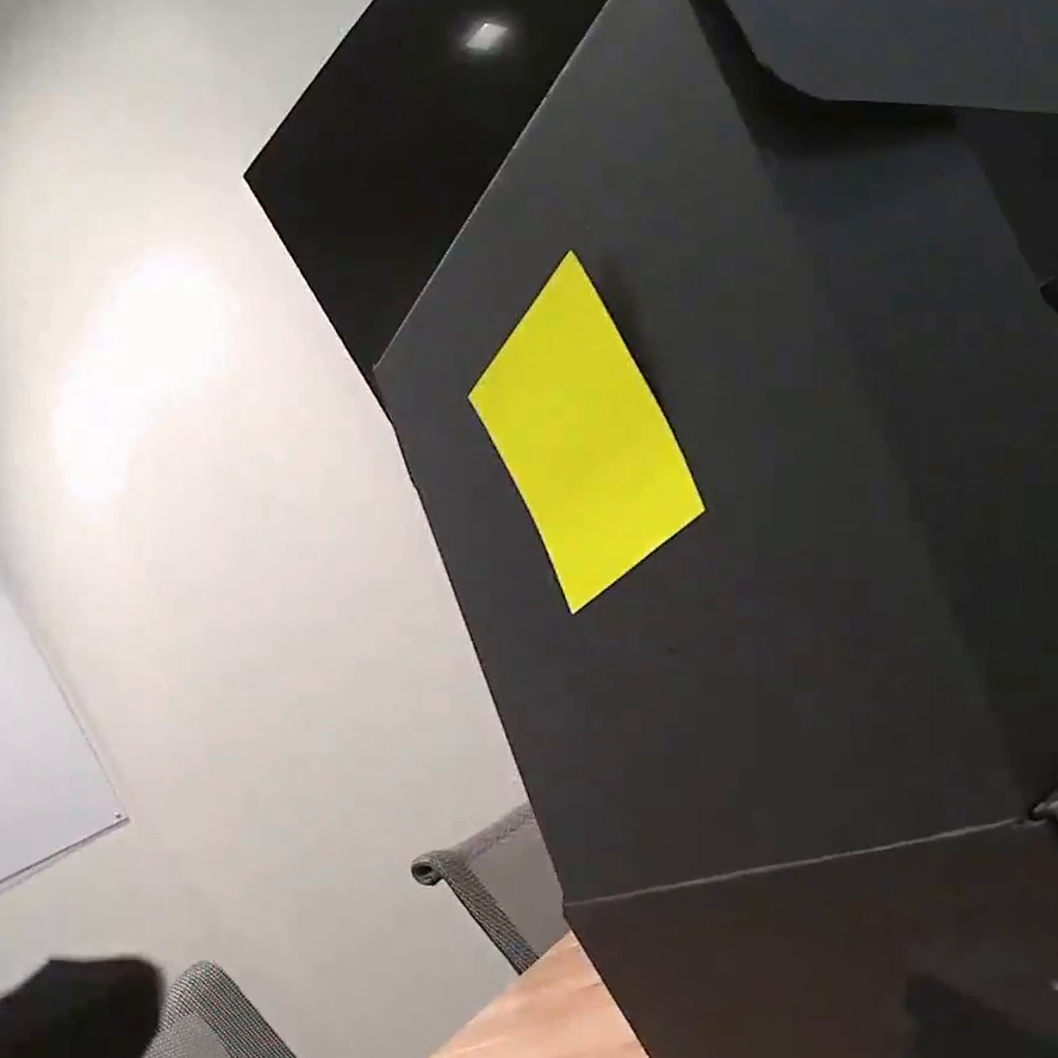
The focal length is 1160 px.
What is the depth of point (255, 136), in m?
1.873
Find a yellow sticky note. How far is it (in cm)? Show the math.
Position in the image: (572, 416)
Endpoints: (524, 316), (640, 560)
Apparent span = √((640 − 524)² + (560 − 316)²) = 270 px
Real span ≈ 7.7 cm
Distance from the camera = focal length × real span ÷ apparent span = 1160 × 7.7 ÷ 270 = 33.1 cm
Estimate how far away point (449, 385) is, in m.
0.369
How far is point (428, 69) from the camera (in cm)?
149.2
